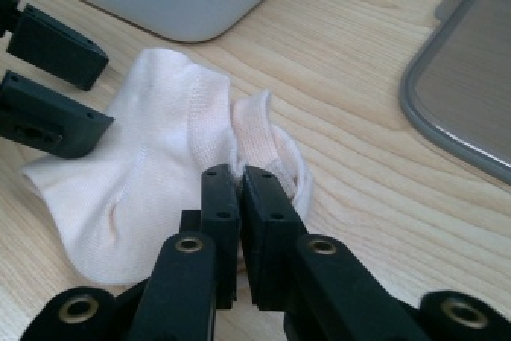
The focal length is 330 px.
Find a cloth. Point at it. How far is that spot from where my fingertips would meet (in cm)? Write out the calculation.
Where the fingertips would meet: pixel (235, 201), depth ≈ 11.2 cm
Cloth: pixel (116, 194), depth ≈ 10.8 cm
Ahead = object depth − fingertip depth = 10.8 − 11.2 = -0.4 cm
Right of the fingertips ≈ -3.9 cm
Down from the fingertips ≈ -0.3 cm
Distance = √(ahead² + right² + down²) = √((-0.4)² + (-3.9)² + (-0.3)²) = 3.9 cm
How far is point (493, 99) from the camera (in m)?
0.17
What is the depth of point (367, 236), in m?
0.13
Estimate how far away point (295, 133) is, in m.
0.16
